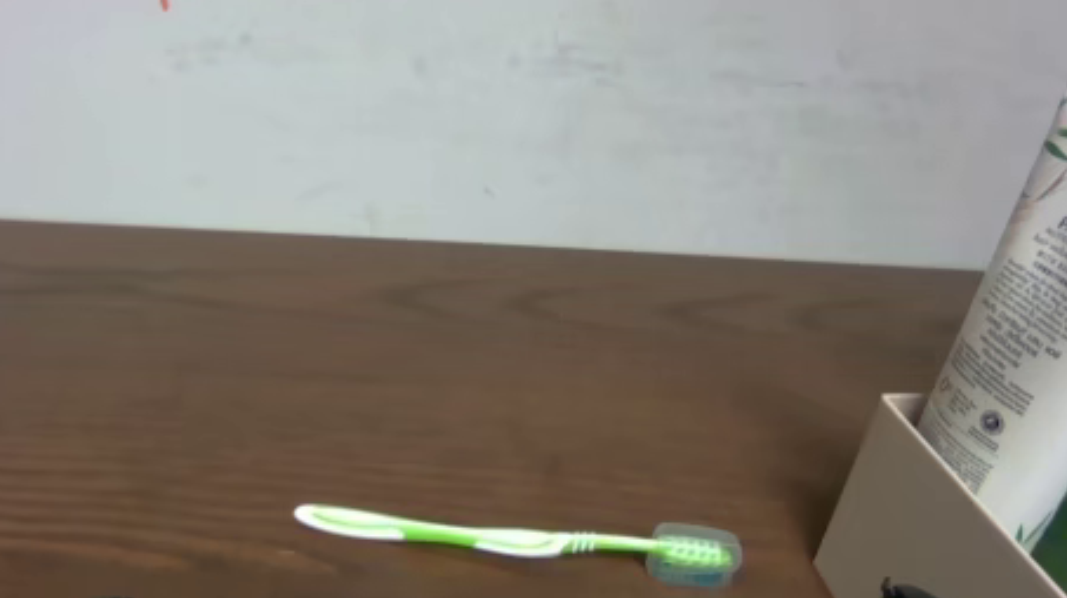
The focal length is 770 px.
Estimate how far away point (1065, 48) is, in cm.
54.7
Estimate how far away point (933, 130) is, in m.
0.577
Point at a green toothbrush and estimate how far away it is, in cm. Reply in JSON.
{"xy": [696, 556], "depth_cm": 31.4}
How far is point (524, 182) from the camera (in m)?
0.592
